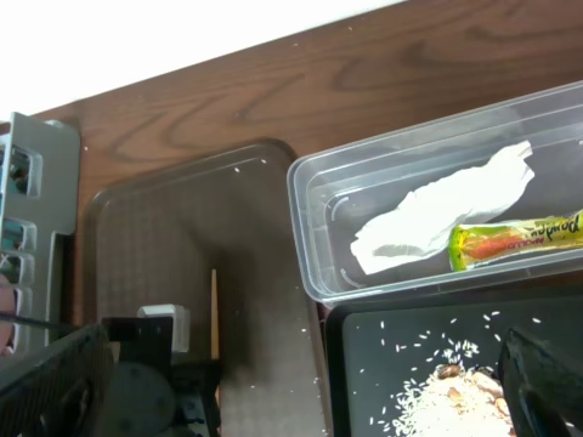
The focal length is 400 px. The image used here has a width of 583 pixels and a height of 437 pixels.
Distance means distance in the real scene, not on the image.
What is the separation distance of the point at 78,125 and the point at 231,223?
12.25 inches

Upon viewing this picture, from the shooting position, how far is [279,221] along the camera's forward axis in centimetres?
45.8

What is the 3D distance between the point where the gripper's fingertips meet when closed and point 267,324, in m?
0.35

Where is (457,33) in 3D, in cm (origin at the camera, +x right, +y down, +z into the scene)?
(19.4, -21.7, 45.3)

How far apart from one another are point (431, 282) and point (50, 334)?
44.8cm

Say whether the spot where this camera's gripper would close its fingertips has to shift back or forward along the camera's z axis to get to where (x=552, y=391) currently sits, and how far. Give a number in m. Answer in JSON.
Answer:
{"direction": "back", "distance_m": 0.019}

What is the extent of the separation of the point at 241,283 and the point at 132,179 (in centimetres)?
21.8

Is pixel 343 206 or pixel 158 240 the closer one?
pixel 343 206

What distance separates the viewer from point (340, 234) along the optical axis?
1.413ft

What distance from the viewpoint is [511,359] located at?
0.09m

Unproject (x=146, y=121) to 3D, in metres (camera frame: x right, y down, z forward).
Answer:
(-0.204, -0.136, 0.556)

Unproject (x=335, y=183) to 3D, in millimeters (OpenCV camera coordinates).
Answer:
(48, -38, 430)

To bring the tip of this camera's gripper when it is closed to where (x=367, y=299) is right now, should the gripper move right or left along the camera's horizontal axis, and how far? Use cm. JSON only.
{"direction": "right", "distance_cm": 7.3}

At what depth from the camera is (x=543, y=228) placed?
13.87 inches

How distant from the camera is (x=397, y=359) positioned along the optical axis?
1.261 ft

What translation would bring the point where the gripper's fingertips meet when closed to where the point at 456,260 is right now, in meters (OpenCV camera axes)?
(0.158, 0.006, 0.283)

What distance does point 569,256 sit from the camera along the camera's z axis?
32.2cm

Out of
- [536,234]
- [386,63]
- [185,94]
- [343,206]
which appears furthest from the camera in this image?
[185,94]

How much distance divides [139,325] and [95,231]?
0.821 feet

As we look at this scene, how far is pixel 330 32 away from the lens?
504 mm

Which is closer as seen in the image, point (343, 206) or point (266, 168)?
point (343, 206)

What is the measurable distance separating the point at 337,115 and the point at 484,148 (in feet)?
0.55

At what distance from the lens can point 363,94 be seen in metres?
0.47

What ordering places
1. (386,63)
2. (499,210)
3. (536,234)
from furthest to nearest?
(386,63), (499,210), (536,234)

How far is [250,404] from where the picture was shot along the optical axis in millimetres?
416

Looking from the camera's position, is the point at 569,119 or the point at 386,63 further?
the point at 386,63

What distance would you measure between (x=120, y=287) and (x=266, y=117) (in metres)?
0.28
